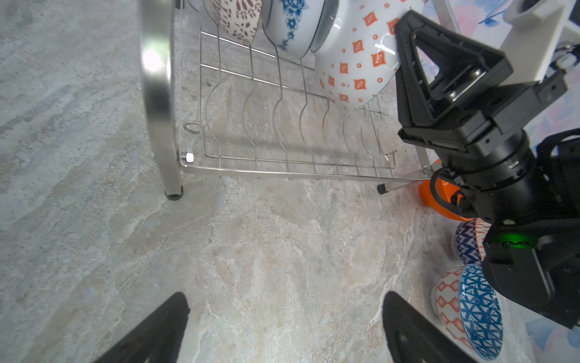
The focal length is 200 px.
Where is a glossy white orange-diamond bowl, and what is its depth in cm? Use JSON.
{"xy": [351, 63], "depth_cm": 17.9}
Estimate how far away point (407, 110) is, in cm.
18.6
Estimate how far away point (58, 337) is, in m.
0.142
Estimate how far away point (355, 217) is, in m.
0.302
